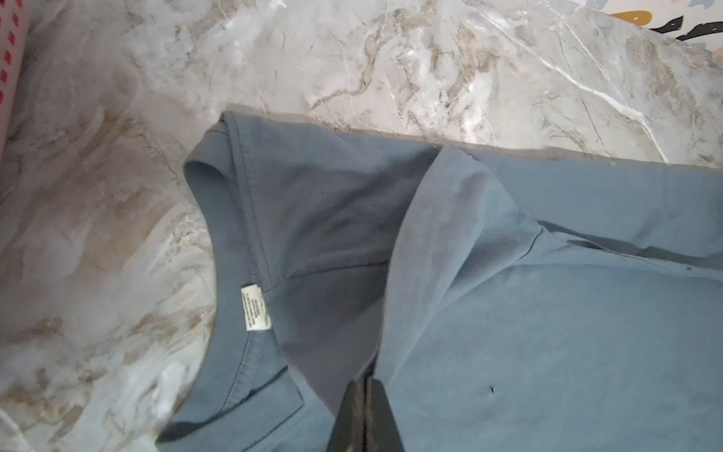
In three-dimensional space, how far apart are the spot at (35, 184) and the spot at (642, 26)?
About 62.8 cm.
Please compute the straight-line distance between the spot at (539, 60) and the spot at (526, 134).
About 8.0 cm.
What's the camera's distance to the spot at (35, 184)?
About 17.8 cm.
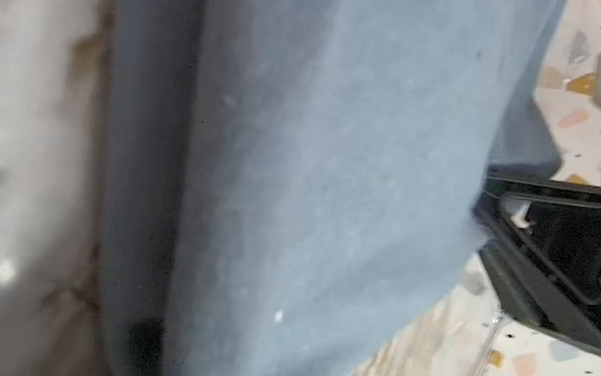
In three-dimensional space, how far apart are the spot at (535, 366) and the spot at (66, 309)?
About 78.3 cm.
Please compute the straight-line distance between the spot at (107, 356) and the spot at (22, 332).
About 1.7 cm.
What's the camera's distance to the spot at (22, 58)?
About 4.7 cm.
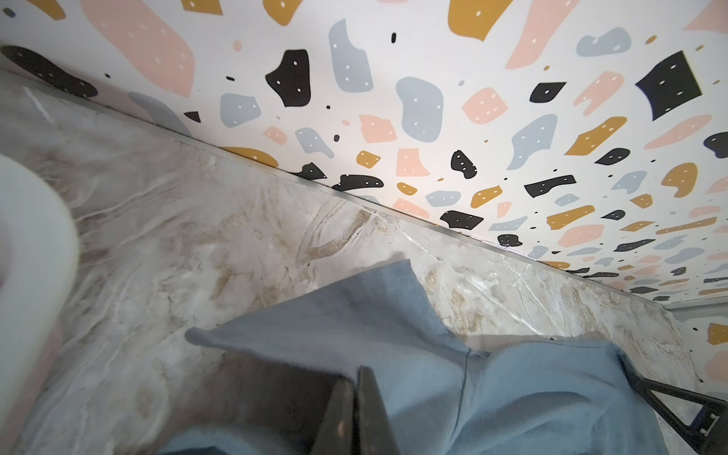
In three-dimensional space, how far apart are the spot at (541, 200) and the spot at (131, 233)?
About 39.3 cm.
Please compute the straight-line distance between the spot at (358, 229) and the spot at (449, 346).
About 14.3 cm.
What's the camera's distance to the spot at (449, 346)?
About 25.7 cm.
